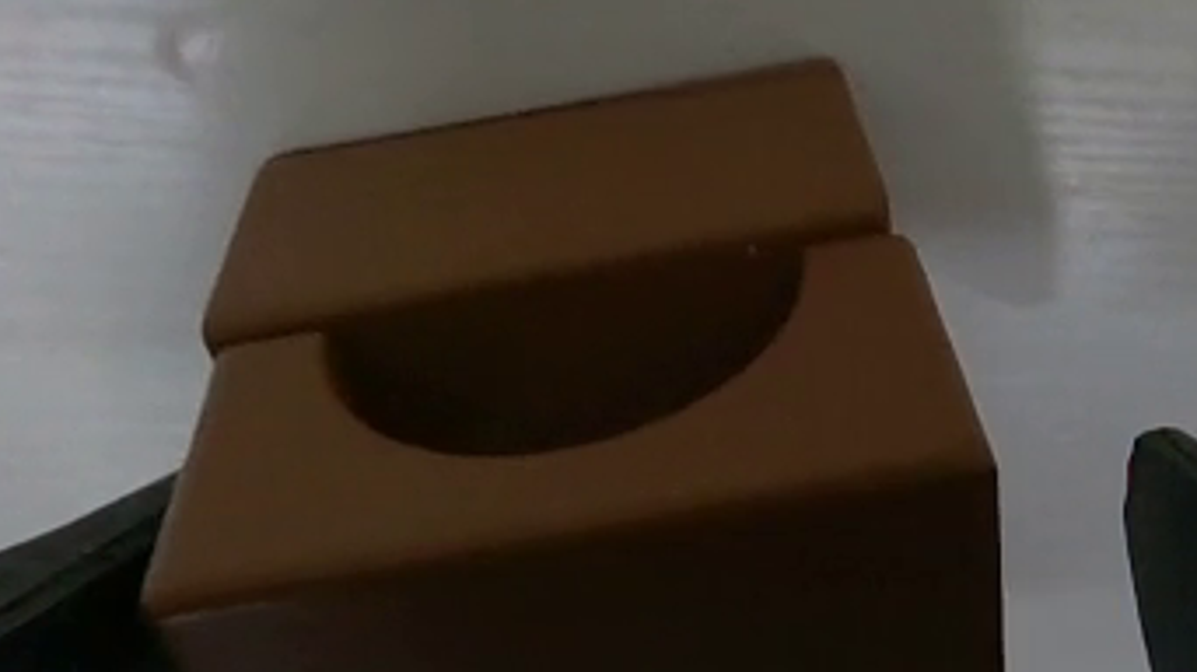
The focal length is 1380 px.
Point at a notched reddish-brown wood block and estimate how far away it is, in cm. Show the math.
Position in the image: (614, 498)
Edge pixels: (169, 521), (959, 382)
Size in the image = √((959 - 169)² + (521 - 382)²) = 802 px
True size ≈ 5.9 cm
Depth = focal length · true size / size in the image = 1380 · 5.9 / 802 = 10.2 cm
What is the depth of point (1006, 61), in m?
0.143
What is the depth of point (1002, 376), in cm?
16.7
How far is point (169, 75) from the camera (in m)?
0.133
